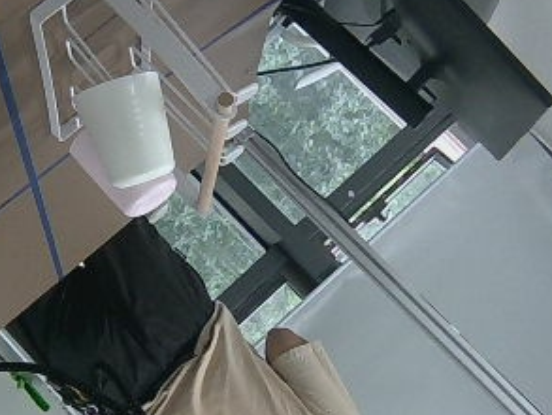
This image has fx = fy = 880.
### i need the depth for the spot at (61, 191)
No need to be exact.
1.1 meters

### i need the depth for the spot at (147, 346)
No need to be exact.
1.9 meters

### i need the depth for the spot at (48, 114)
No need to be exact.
0.9 meters

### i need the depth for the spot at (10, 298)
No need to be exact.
1.2 meters

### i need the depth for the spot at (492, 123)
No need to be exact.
1.2 meters

